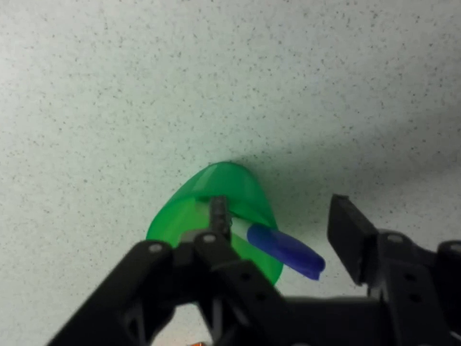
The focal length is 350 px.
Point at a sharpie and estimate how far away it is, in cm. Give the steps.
Location: (287, 249)
Edge pixels: (271, 255), (283, 233)
Apparent span = sqrt((283 - 271)**2 + (255 - 233)**2) = 25 px
True span ~ 1.3 cm
Depth = focal length * true span / apparent span = 350 * 1.3 / 25 = 18.2 cm
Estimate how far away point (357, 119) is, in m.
0.240
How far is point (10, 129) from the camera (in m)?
0.276
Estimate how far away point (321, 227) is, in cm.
27.8
